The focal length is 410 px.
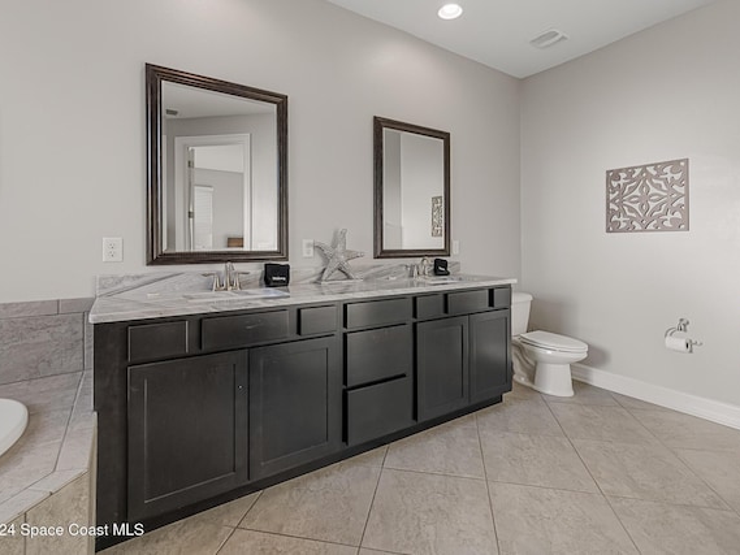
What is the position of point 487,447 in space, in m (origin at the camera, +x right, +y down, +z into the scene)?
(0.69, 1.00, 2.38)

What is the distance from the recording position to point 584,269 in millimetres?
3421

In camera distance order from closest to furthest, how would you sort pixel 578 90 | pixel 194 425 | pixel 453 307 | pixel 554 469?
1. pixel 194 425
2. pixel 554 469
3. pixel 453 307
4. pixel 578 90

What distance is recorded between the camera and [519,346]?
3421 mm

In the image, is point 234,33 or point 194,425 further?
point 234,33

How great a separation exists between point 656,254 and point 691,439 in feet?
4.20

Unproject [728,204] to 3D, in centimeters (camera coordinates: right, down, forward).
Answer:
(231, -47, 254)

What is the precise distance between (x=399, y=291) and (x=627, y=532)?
1486mm

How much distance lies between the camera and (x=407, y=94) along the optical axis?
3090mm

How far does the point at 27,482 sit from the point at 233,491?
36.7 inches

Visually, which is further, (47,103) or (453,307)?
(453,307)

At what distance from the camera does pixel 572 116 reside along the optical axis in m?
3.46

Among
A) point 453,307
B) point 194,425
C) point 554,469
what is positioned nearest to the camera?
point 194,425

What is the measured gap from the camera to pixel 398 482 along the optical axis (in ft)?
6.68

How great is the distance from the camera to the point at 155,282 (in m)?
2.15

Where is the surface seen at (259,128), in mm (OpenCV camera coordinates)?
(-652, -885, 2440)

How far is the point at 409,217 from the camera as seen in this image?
311 centimetres

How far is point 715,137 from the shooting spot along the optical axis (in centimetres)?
259

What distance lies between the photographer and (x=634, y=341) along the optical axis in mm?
3112

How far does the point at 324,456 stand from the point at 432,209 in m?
1.99

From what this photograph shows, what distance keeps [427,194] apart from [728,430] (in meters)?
2.55

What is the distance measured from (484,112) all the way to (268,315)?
9.19 ft

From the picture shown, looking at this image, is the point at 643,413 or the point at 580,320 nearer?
the point at 643,413
